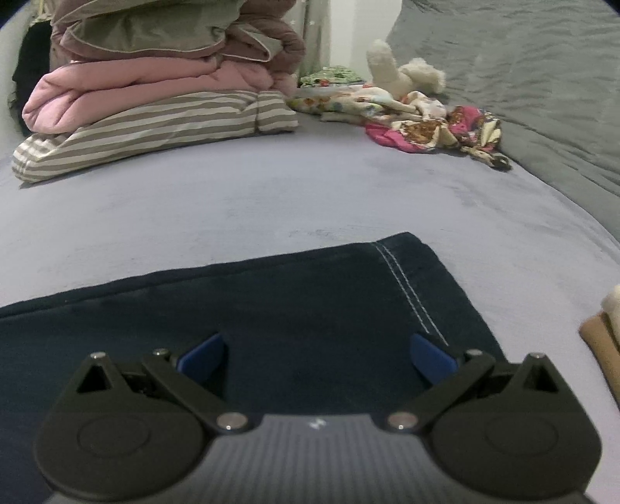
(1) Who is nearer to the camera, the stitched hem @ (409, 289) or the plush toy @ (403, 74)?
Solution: Going with the stitched hem.
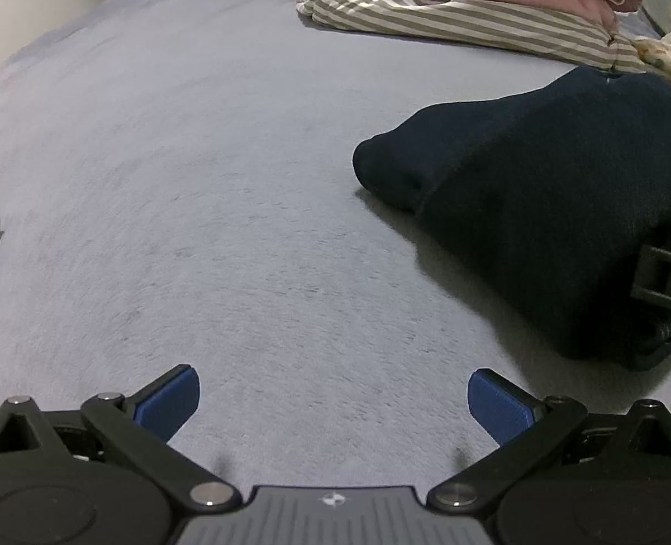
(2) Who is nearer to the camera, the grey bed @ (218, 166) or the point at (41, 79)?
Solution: Going with the grey bed @ (218, 166).
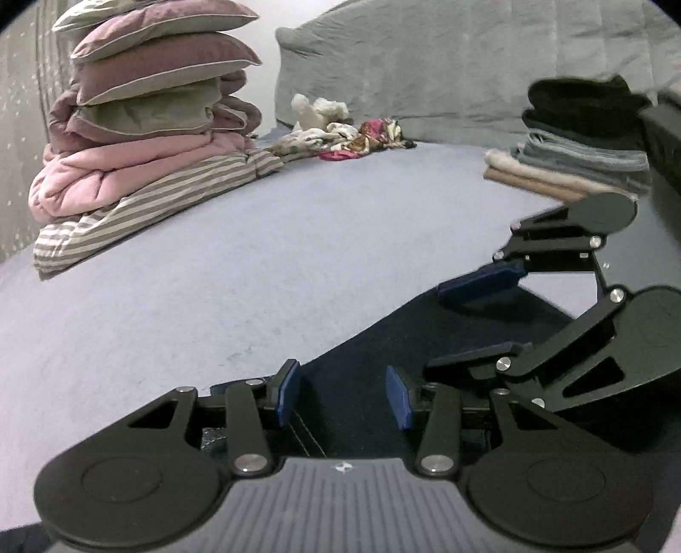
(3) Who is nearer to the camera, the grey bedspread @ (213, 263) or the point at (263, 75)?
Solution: Going with the grey bedspread @ (213, 263).
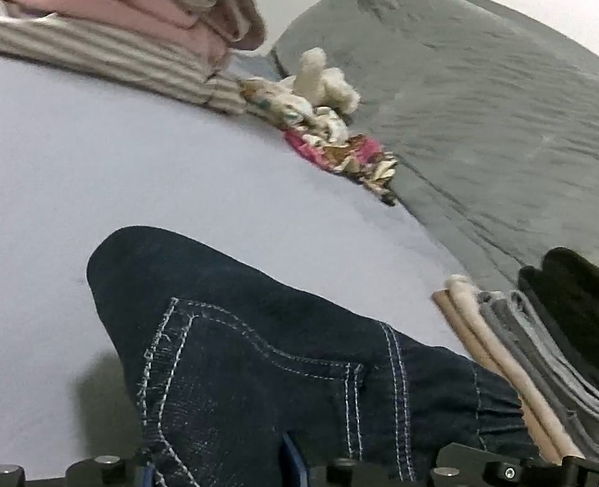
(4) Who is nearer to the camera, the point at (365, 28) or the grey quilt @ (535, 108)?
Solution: Going with the grey quilt @ (535, 108).
